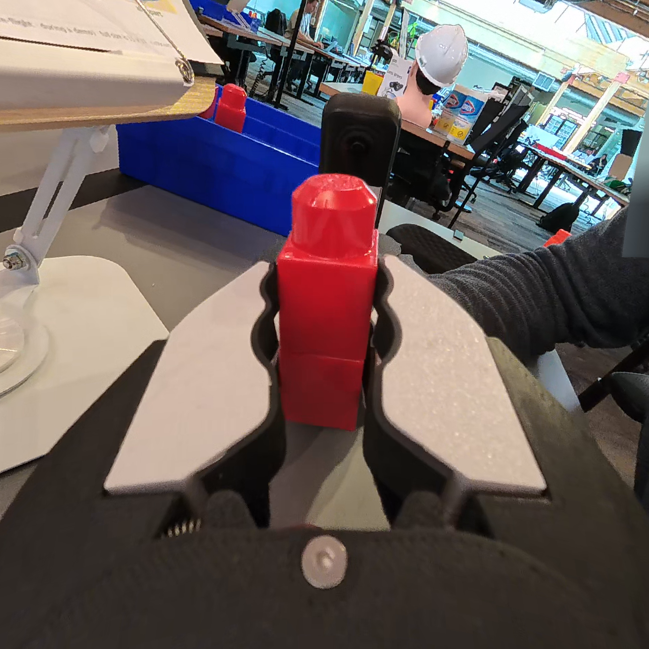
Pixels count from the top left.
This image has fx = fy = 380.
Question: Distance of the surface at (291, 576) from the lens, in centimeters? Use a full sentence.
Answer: In camera coordinates, the surface at (291, 576) has a depth of 5.0 cm.

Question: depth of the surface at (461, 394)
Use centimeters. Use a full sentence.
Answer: The camera sees the surface at (461, 394) at a depth of 7.9 cm.

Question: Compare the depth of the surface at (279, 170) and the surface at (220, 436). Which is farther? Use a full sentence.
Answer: Out of the surface at (279, 170) and the surface at (220, 436), the one further from the camera is the surface at (279, 170).

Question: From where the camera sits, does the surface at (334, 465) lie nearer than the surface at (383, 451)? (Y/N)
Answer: N

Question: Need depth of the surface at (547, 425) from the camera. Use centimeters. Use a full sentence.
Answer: In this image, the depth of the surface at (547, 425) is roughly 7.3 cm.

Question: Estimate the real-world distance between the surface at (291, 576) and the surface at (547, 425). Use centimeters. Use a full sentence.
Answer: Taking depth into account, the surface at (291, 576) and the surface at (547, 425) are 5.3 cm apart.

